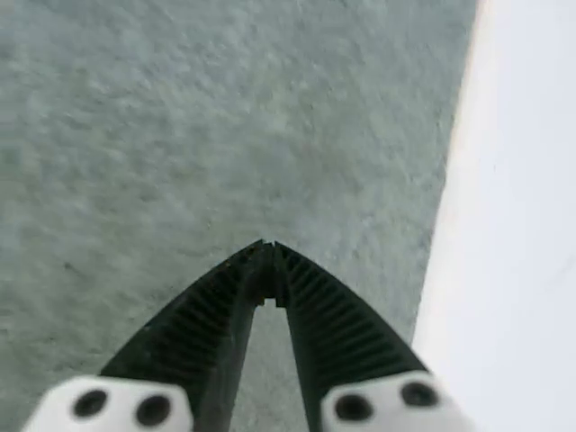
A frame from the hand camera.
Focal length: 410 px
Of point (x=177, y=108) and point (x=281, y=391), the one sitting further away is point (x=281, y=391).
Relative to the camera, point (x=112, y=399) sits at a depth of 7cm.
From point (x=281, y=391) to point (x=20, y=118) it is 24cm.
